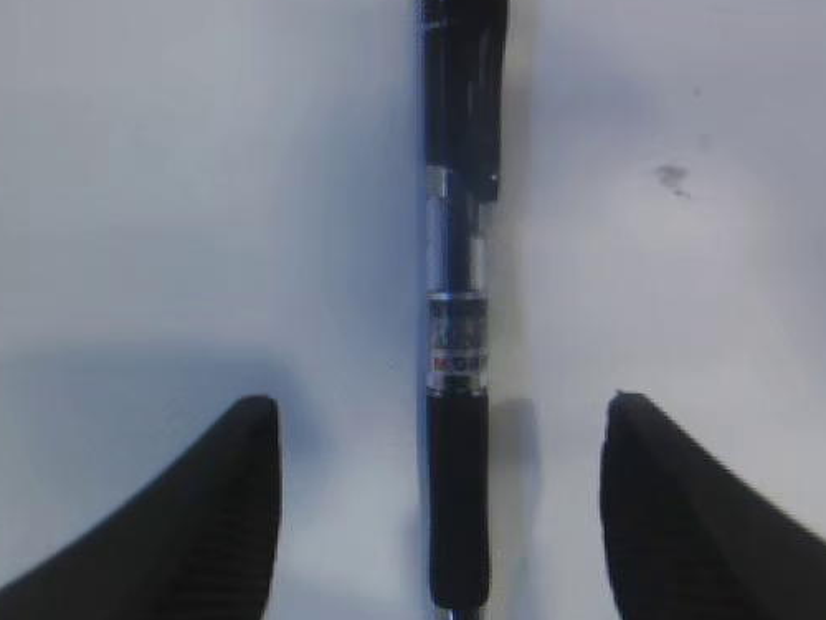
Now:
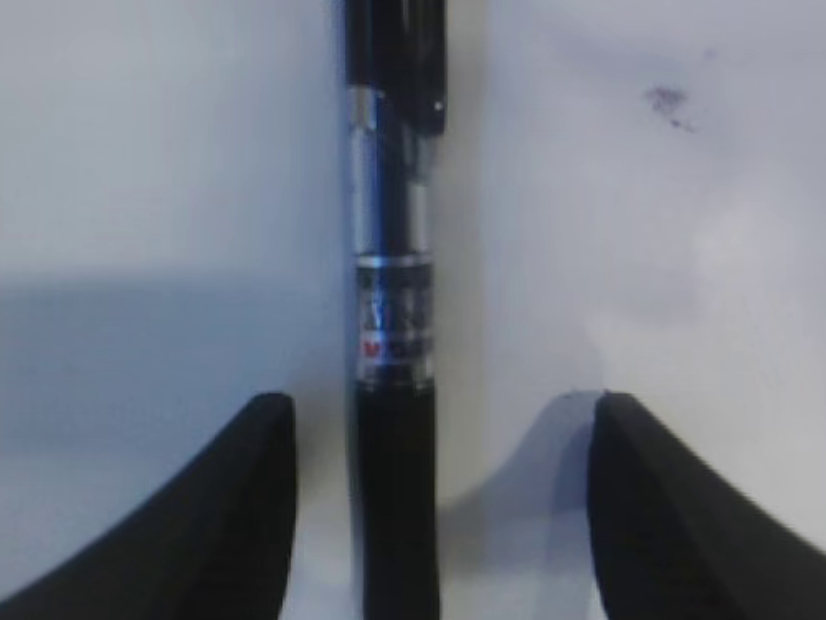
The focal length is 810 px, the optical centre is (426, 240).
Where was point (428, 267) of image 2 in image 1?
[485, 301]
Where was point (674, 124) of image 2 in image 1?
[677, 193]
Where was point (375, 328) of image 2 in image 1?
[443, 347]
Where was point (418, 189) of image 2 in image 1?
[478, 242]
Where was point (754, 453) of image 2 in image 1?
[746, 459]
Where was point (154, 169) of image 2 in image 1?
[280, 224]
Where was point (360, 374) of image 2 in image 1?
[430, 383]
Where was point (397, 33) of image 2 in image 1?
[463, 127]
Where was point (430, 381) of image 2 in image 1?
[484, 388]
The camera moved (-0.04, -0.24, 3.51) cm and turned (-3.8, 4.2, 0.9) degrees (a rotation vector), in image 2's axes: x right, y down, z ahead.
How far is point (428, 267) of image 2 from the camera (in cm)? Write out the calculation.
In image 1: (485, 301)
Lens distortion: small
Corrected for the turn = (485, 301) rotated by (3.8, -4.2, -0.9) degrees = (426, 247)
Shift in y = 247 - 267 = -20 px
Pixels from centre = 247 - 240 = 7 px
Depth = (focal length * move down - pixels from centre * move ahead) / shift = (810 * (-0.24) - 7 * 3.51) / (-20) = (-194.4 - 24.57) / (-20) = -218.97 / (-20) = 10.9 cm
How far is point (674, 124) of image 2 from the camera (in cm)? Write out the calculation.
In image 1: (677, 193)
Lens distortion: small
Corrected for the turn = (677, 193) rotated by (3.8, -4.2, -0.9) degrees = (613, 137)
Shift in x = 613 - 674 = -61 px
Pixels from centre = 613 - 426 = 187 px
Depth = (focal length * move right - pixels from centre * move ahead) / shift = (810 * (-0.04) - 187 * 3.51) / (-61) = (-32.4 - 656.37) / (-61) = -688.77 / (-61) = 11.3 cm
